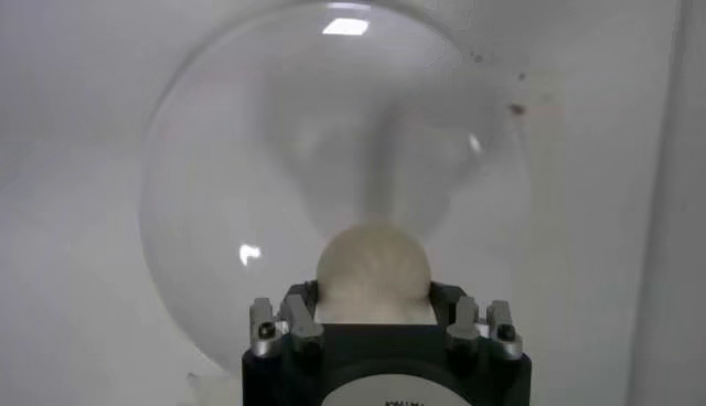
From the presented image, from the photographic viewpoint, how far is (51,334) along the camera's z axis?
11.52 inches

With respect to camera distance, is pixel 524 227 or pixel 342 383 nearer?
pixel 342 383

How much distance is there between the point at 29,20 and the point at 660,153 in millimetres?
551

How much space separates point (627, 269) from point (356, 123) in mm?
293

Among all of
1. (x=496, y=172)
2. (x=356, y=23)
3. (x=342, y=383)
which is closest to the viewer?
(x=342, y=383)

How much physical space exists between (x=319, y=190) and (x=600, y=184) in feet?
0.86

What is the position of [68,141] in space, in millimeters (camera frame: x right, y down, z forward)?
(-229, -52, 288)

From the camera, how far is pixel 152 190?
11.04 inches

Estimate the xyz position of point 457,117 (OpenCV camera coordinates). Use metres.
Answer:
(0.086, -0.077, 0.313)

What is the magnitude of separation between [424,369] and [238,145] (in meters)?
0.23

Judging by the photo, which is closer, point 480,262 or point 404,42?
point 404,42

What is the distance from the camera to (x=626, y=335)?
1.157ft

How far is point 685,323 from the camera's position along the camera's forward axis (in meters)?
0.35

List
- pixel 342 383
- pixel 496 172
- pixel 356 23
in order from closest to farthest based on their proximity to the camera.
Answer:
pixel 342 383
pixel 356 23
pixel 496 172

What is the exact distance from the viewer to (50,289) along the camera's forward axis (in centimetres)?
29.1

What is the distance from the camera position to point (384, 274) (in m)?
0.22

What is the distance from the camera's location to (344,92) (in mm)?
302

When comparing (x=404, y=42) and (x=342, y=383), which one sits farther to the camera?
(x=404, y=42)

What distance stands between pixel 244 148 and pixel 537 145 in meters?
0.26

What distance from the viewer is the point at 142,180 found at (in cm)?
27.7

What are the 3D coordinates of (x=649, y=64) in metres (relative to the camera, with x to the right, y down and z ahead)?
(0.272, -0.133, 0.338)

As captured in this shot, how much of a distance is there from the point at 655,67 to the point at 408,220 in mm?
274

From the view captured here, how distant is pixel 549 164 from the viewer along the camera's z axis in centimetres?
33.3
